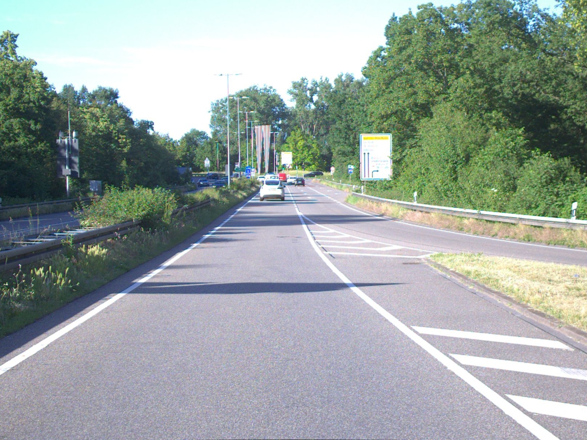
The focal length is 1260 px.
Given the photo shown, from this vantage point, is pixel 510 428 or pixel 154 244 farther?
pixel 154 244

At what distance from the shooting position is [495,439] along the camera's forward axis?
7.96 metres

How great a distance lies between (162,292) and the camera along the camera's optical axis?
19.1 m

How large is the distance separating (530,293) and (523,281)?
279 centimetres

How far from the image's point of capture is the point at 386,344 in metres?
12.9

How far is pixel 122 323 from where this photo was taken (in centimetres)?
1479

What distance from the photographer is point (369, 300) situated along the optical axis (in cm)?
1800

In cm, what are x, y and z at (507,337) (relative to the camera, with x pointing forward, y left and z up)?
(1365, -232, -126)

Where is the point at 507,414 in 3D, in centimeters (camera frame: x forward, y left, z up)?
(887, -151, -136)

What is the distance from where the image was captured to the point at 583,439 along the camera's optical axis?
8.04 m

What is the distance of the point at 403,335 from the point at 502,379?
319 cm

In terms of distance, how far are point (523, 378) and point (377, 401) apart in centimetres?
175

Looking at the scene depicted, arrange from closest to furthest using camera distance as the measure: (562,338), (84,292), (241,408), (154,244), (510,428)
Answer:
(510,428) < (241,408) < (562,338) < (84,292) < (154,244)

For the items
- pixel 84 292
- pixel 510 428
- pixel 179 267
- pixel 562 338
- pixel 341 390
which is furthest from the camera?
pixel 179 267

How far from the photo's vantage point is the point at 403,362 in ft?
37.5

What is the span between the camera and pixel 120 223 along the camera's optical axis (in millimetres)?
29903

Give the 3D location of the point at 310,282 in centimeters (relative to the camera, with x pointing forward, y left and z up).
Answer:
(2173, -29, -107)

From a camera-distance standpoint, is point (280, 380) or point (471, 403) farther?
point (280, 380)

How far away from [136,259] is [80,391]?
1645cm

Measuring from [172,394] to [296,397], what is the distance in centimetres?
95

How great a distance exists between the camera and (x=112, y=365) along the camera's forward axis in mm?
11207

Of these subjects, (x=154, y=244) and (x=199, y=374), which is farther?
(x=154, y=244)

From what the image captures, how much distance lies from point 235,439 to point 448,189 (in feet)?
188
